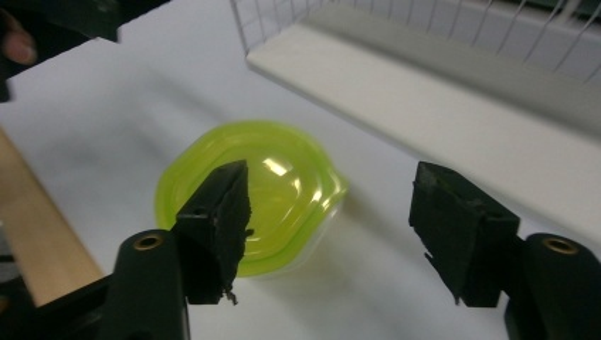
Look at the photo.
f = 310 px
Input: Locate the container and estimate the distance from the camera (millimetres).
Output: (284,184), 187 millimetres
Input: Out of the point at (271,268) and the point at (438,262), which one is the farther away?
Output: point at (271,268)
